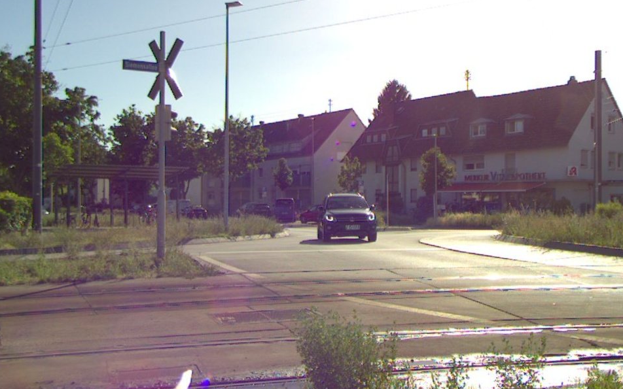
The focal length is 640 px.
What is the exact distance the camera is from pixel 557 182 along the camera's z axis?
159 feet

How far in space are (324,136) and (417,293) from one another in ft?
214

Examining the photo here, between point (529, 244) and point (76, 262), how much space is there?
36.3 ft

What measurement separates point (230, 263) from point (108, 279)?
2.85 m

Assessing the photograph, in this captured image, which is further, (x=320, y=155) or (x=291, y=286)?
(x=320, y=155)

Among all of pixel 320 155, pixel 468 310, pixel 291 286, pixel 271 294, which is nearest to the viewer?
pixel 468 310

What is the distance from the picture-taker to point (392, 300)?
29.3 ft

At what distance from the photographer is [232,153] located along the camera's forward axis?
6834cm

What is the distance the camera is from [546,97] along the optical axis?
5265cm

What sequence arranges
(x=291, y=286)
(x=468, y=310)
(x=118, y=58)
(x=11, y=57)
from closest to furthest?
(x=468, y=310) → (x=291, y=286) → (x=118, y=58) → (x=11, y=57)

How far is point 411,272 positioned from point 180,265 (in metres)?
4.34

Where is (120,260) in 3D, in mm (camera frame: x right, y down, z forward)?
(-3841, 1273, 12947)

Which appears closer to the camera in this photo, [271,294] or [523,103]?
[271,294]

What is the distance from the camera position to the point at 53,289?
9.83 m

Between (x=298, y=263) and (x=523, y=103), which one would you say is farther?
(x=523, y=103)

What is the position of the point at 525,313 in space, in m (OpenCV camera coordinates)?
(2.69, 1.44, 8.13)

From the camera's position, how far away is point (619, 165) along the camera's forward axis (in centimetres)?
5244

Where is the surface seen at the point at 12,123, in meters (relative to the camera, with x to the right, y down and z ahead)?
(-21.16, -4.84, 45.51)

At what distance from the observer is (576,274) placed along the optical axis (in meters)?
11.8

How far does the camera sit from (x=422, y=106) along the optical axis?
6467 cm

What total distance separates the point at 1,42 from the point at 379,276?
42107mm

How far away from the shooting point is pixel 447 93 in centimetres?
6357

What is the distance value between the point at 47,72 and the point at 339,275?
133ft
